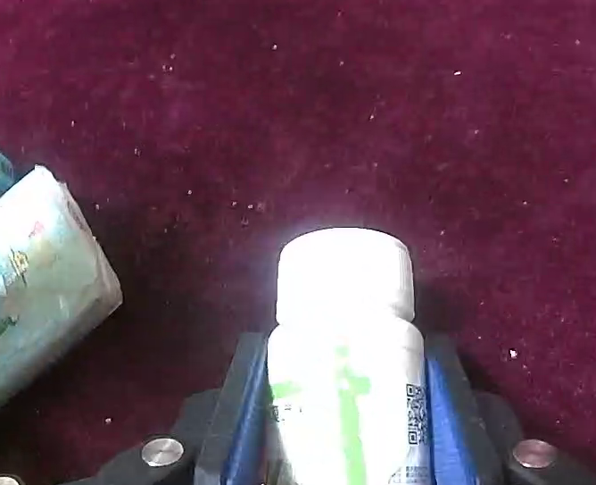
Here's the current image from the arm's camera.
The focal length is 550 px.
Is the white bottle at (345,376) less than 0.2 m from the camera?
Yes.
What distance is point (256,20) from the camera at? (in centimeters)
Roughly 19.2 cm.
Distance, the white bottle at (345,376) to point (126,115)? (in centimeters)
It's about 13.3 cm.
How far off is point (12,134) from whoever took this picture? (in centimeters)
Somewhere near 20.1 cm.
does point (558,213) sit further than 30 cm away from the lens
No.
